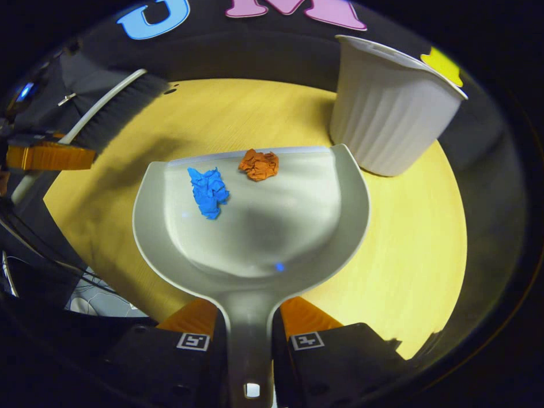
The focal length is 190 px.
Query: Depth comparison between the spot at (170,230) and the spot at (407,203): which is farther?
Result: the spot at (407,203)
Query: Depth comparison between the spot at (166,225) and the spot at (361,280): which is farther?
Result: the spot at (361,280)
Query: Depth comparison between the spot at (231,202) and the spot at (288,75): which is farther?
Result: the spot at (288,75)
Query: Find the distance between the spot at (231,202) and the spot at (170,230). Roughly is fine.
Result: 3 inches
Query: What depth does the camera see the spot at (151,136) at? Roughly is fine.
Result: 12 inches
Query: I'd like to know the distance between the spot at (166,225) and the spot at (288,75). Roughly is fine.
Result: 19 inches
